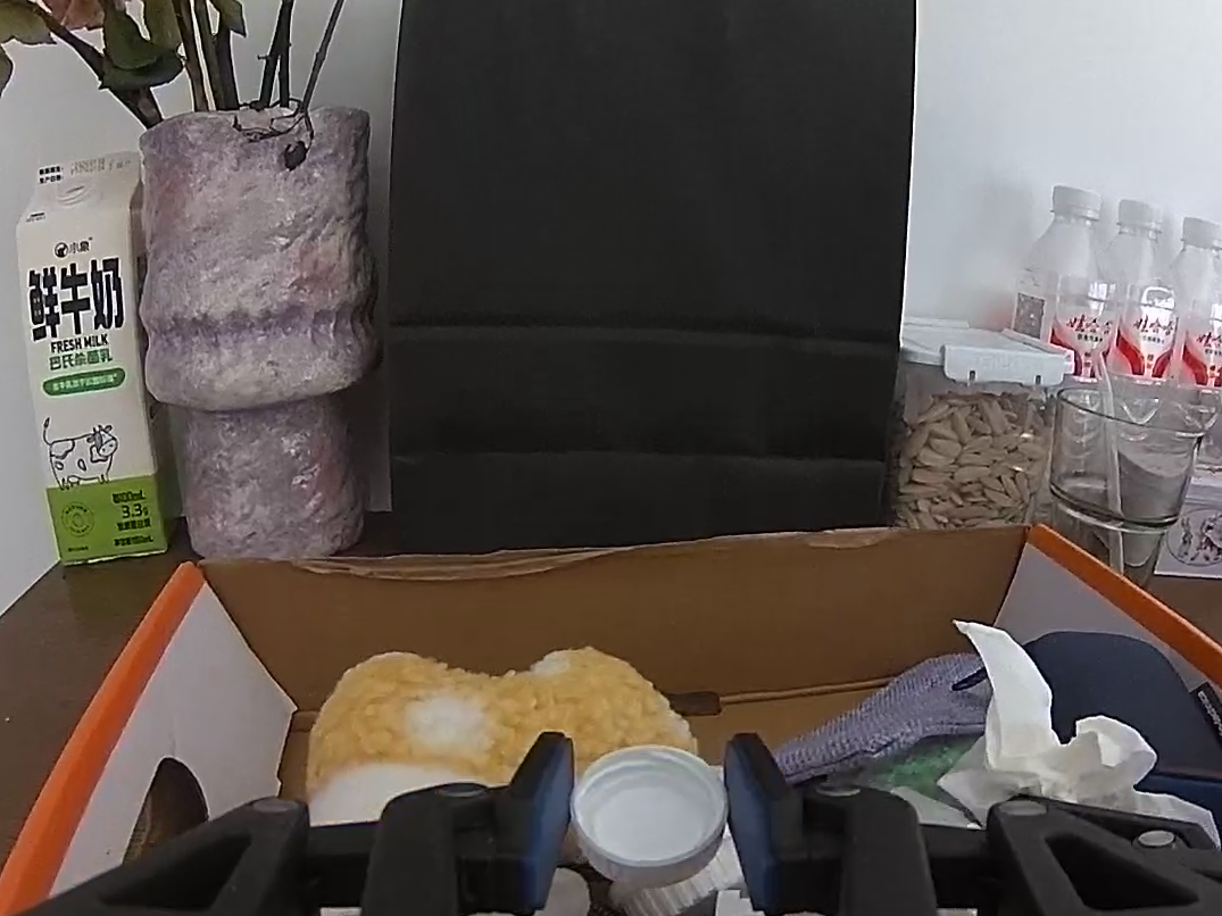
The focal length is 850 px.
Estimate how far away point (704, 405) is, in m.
0.41
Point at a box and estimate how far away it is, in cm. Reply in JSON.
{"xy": [91, 749], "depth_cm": 16.6}
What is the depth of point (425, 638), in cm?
29.1
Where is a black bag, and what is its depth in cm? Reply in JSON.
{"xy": [648, 238], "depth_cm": 38.2}
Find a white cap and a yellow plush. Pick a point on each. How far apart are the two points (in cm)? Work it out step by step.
White cap: at (650, 812), depth ≈ 13.7 cm
Yellow plush: at (432, 715), depth ≈ 19.0 cm
Difference across the image ≈ 5.1 cm
Depth difference = 19.0 - 13.7 = 5.3 cm
Distance = √(difference across the image² + depth difference²) = √(5.1² + 5.3²) = 7.4 cm
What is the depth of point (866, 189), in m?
0.37
